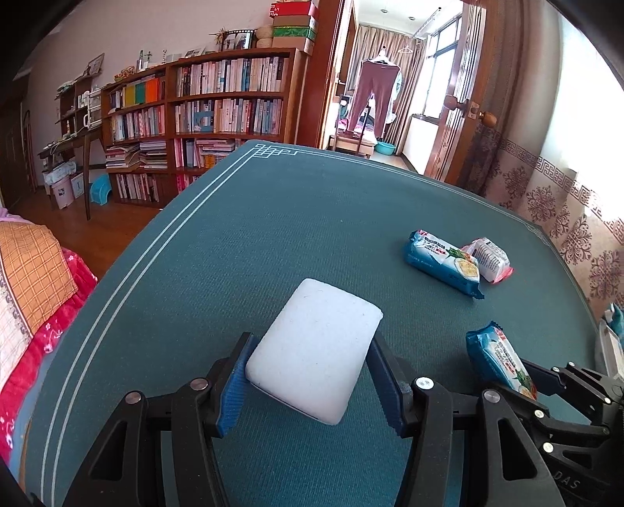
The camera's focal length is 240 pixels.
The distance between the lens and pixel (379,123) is 2.220 meters.
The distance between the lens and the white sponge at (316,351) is 0.098 meters.
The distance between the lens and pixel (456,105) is 0.514 meters.
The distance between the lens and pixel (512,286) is 0.234 meters.
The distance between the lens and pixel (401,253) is 0.238 meters.
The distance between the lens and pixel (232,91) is 1.003 meters.
